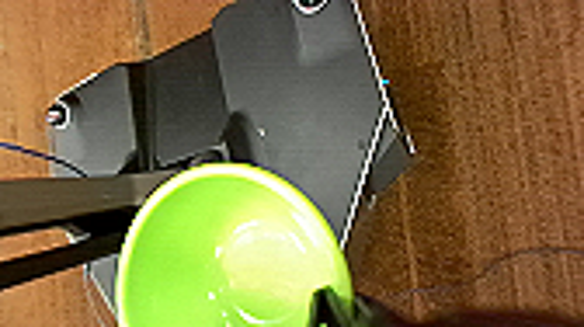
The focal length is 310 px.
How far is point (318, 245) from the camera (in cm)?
15.9
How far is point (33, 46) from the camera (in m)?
1.055
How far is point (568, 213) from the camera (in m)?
0.584
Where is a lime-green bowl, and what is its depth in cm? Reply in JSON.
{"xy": [231, 262], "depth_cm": 18.1}
